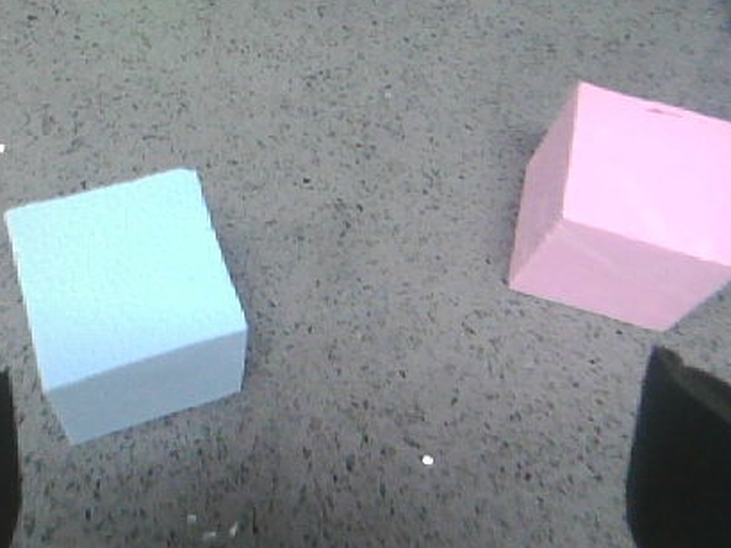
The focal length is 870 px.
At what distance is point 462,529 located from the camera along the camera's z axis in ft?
0.998

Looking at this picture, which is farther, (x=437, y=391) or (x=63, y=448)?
(x=437, y=391)

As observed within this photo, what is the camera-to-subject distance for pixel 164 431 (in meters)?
0.301

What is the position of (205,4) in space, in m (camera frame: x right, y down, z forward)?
(-0.071, -0.120, 0.381)

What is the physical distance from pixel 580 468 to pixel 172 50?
0.765 ft

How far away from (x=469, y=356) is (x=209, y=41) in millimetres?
174

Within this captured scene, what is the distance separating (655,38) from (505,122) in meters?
0.094

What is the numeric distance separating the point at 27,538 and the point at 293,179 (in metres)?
0.161

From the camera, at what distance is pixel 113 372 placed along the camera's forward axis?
9.70 inches

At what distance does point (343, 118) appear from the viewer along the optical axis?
1.204 feet

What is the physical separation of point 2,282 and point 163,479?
93 millimetres

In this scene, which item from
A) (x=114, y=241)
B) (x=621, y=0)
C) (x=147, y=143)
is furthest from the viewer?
(x=621, y=0)

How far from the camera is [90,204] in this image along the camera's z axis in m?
0.265

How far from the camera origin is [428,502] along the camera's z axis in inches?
12.04

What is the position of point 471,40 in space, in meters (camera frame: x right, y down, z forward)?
(0.048, -0.107, 0.396)

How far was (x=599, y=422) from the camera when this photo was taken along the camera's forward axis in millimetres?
328

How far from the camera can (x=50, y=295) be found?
0.823 ft

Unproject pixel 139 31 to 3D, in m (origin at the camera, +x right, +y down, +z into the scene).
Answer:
(-0.097, -0.105, 0.369)

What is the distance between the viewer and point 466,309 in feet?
1.111

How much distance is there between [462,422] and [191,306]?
11.5 centimetres

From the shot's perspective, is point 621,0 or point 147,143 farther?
point 621,0

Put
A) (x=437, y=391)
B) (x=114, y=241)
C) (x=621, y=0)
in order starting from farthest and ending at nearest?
(x=621, y=0), (x=437, y=391), (x=114, y=241)

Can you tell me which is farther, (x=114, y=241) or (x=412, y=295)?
(x=412, y=295)
